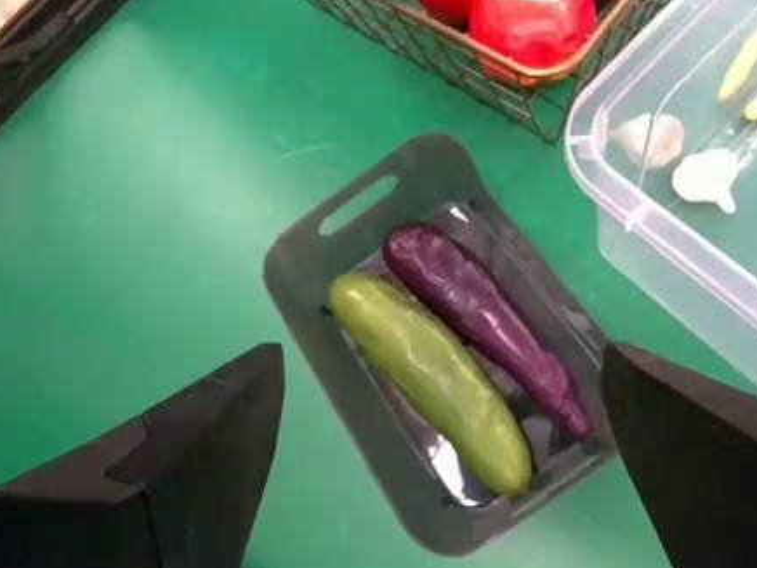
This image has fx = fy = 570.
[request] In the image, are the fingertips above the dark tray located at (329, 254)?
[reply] Nope.
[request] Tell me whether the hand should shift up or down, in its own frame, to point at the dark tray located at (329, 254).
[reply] Down.
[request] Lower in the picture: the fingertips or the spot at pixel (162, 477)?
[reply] The spot at pixel (162, 477).
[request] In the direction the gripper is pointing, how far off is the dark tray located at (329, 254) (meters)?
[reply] ~0.248 m.
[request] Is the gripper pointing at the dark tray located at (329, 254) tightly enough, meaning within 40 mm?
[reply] Nope.
